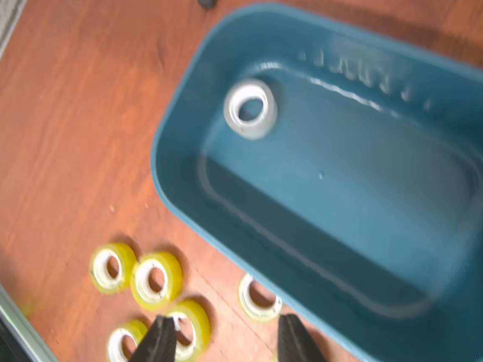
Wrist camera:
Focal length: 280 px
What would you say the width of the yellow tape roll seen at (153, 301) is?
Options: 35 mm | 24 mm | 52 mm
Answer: 52 mm
